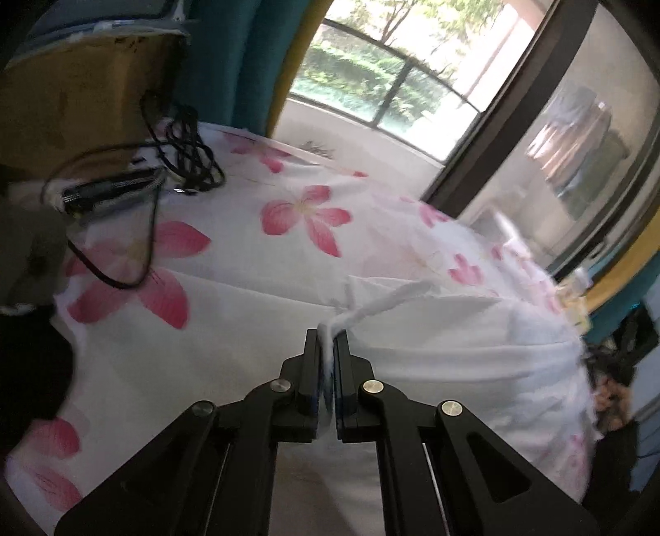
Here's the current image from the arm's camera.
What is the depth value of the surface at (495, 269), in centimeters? 38.9 centimeters.
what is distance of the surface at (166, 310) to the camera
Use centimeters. About 13.0 centimeters.
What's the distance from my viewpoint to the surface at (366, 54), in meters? That's 1.129 meters.
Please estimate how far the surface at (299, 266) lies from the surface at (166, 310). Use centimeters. ~10.6 centimeters
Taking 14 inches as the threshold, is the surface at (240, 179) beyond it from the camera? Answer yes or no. no
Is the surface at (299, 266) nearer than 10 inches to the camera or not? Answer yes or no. yes
